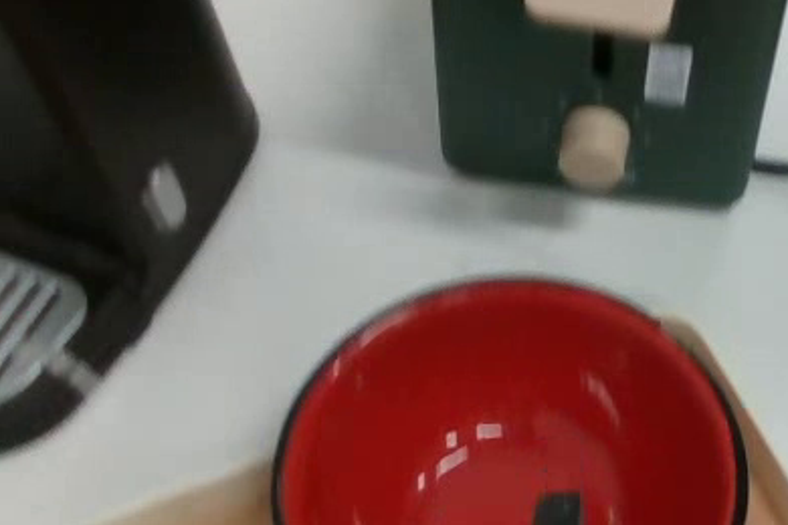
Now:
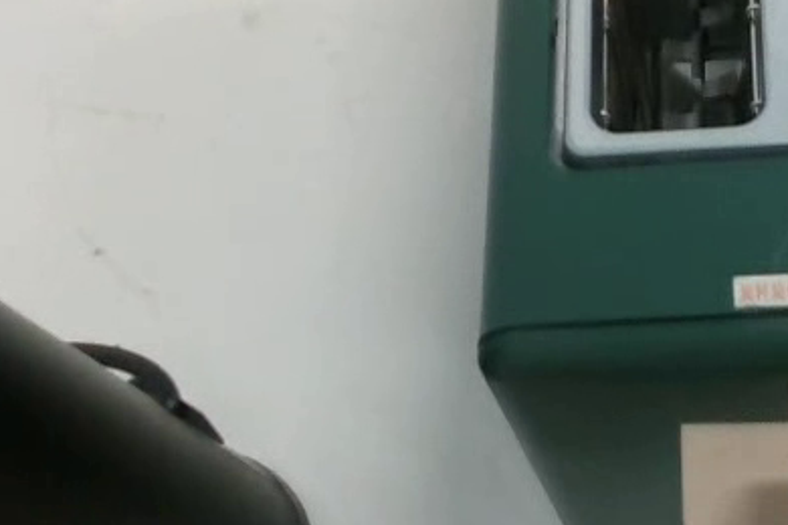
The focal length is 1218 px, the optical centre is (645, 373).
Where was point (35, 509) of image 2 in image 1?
out of view
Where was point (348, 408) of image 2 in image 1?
[294, 59]
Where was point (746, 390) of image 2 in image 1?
out of view
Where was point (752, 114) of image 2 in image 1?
out of view
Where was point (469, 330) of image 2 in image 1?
[390, 31]
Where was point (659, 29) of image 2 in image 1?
out of view
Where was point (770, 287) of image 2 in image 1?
out of view
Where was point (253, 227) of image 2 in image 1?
out of view
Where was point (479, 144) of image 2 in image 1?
out of view
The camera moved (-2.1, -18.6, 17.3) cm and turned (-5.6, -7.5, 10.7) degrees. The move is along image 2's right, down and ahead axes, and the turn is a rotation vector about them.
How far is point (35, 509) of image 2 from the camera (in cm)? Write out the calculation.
Same point in image 1: out of view, so can't triangulate
Estimated depth ≈ 24.7 cm
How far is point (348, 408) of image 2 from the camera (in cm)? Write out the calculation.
Same point in image 1: (294, 59)
Lens distortion: small
Corrected for the turn = (294, 59) rotated by (5.6, 7.5, -10.7) degrees = (391, -2)
Parallax in y = -2 − 408 = -410 px
Pixels from centre = -2 − 373 = -375 px
Depth = (focal length × move down − pixels from centre × move ahead) ÷ parallax = (1218 × (-18.6) − (-375) × 17.3) ÷ (-410) = (-22654.8 − (-6487.5)) ÷ (-410) = -16167.3 ÷ (-410) = 39.4 cm
